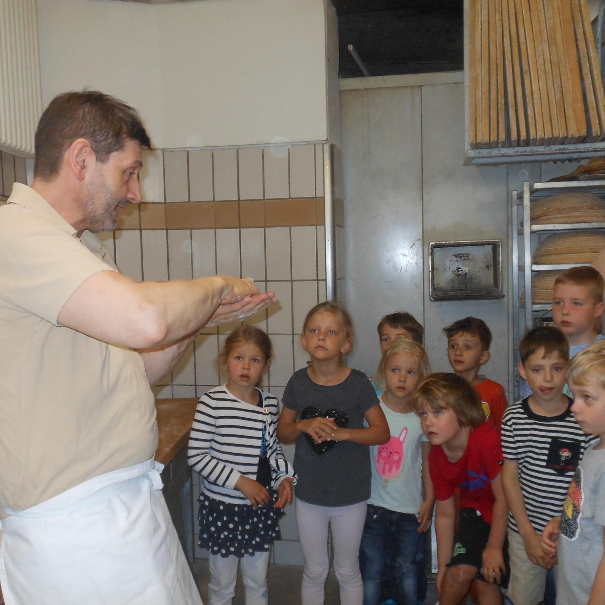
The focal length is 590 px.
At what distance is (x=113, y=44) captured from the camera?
2948 mm

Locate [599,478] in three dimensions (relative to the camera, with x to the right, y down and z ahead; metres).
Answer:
(0.84, 0.49, 1.69)

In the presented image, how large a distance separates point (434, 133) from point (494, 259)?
781mm

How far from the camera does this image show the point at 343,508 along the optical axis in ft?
7.51

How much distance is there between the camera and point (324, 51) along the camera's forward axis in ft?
9.50

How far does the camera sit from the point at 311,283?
2986 millimetres

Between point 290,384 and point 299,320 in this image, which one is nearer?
point 290,384

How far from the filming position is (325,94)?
290cm

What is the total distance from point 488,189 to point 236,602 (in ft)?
8.12

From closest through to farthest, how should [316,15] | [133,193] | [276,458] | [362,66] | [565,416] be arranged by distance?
[133,193], [565,416], [276,458], [316,15], [362,66]

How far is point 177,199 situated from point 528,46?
1.81 metres

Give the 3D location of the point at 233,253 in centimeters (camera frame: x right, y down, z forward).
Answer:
(-36, -25, 303)

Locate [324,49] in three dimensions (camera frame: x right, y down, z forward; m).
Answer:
(0.11, -1.25, 2.90)

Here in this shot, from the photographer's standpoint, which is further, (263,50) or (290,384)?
(263,50)

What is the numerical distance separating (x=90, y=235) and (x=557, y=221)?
6.65 ft

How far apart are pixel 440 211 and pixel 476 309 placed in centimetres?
59

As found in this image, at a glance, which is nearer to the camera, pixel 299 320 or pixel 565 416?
pixel 565 416

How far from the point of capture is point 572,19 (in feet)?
8.52

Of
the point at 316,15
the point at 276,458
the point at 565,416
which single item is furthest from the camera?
the point at 316,15

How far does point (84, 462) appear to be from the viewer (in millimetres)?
1229

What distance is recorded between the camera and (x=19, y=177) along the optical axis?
291cm

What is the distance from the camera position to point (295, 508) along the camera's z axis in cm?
256

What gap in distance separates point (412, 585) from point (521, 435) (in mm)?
865
